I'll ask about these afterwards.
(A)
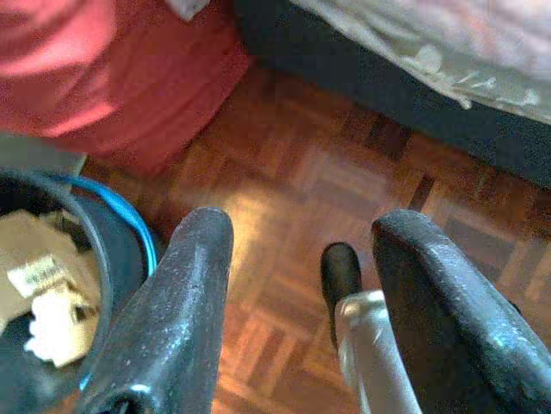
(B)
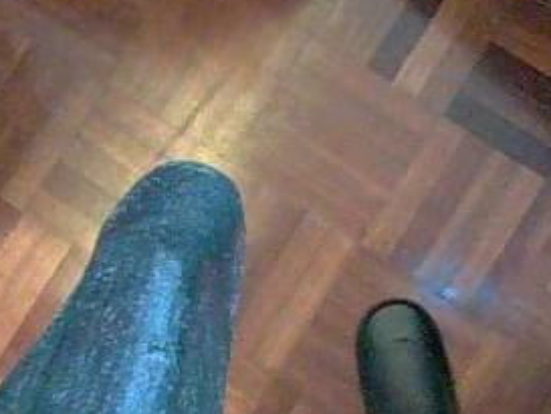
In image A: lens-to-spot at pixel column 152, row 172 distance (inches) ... 27
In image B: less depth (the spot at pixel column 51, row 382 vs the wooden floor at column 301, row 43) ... spot at pixel column 51, row 382
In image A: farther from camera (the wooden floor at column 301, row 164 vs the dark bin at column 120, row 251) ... wooden floor
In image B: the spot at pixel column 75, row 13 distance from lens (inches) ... 29
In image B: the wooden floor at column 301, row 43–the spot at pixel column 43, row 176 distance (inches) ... 10
